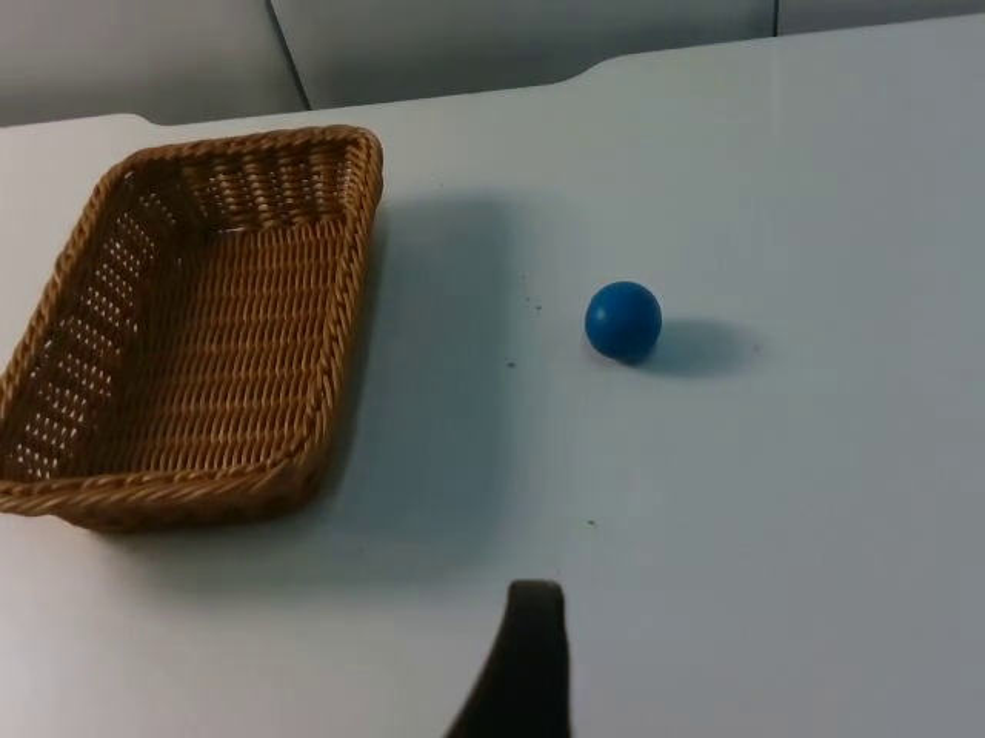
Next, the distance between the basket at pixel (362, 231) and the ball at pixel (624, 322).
17.4 cm

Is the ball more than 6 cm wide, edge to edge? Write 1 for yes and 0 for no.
0

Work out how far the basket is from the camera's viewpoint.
57.2 cm

